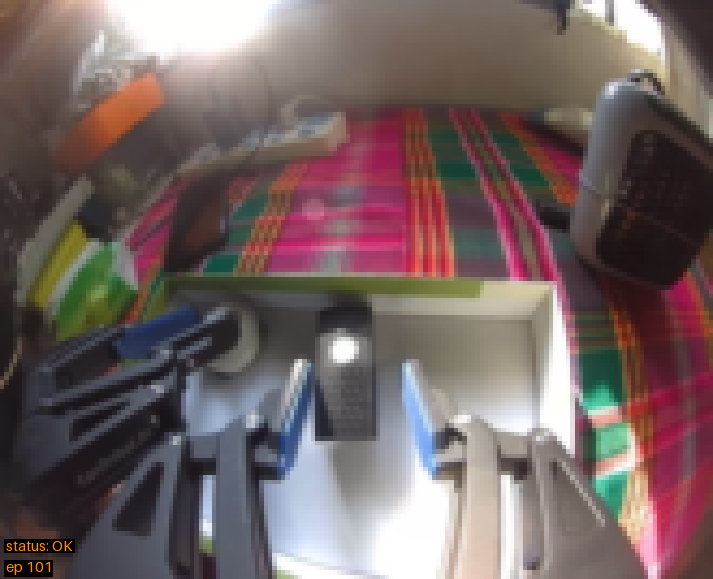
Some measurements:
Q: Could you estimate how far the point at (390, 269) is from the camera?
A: 17.0 centimeters.
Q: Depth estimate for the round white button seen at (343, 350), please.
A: 12.2 centimeters.
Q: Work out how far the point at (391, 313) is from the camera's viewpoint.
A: 14.7 centimeters.
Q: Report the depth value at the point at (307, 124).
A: 28.3 centimeters.
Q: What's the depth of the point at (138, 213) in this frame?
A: 34.4 centimeters.
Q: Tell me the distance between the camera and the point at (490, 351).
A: 12.7 centimeters.
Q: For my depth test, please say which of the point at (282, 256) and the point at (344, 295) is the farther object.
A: The point at (282, 256).
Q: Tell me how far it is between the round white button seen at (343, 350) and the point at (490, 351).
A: 7.5 centimeters.
